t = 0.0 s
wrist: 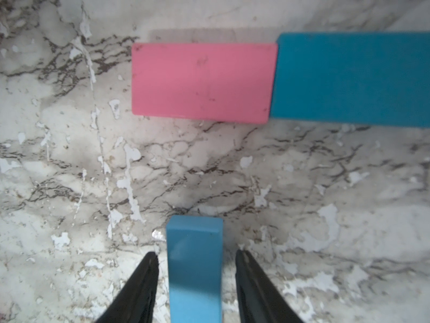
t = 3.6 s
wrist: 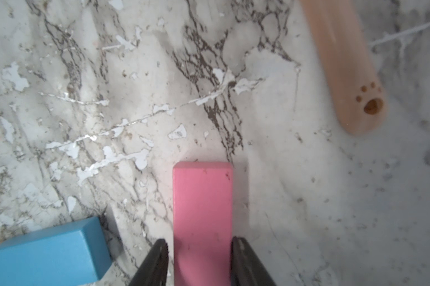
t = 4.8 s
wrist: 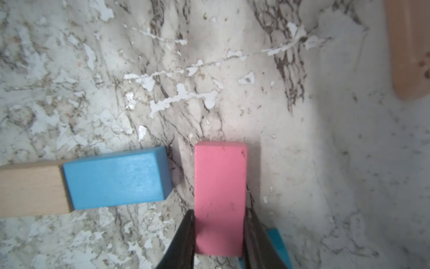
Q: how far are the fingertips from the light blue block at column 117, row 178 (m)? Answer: 0.064m
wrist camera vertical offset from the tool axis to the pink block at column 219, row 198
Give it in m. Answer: Up by 0.022m
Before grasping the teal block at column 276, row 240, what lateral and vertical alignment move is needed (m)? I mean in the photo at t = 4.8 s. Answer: Right by 0.038m, down by 0.011m
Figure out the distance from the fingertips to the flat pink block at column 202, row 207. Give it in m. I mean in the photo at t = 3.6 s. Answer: 0.024m
